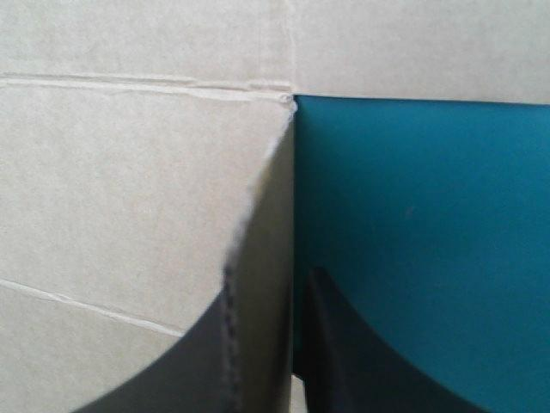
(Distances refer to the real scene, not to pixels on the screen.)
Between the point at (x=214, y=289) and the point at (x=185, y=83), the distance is 80mm.
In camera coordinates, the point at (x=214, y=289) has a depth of 168mm.
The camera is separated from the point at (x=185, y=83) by 140mm.
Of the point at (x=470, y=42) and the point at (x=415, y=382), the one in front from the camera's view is the point at (x=415, y=382).
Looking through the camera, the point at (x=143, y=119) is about 153mm away.
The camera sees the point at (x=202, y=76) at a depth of 137mm.
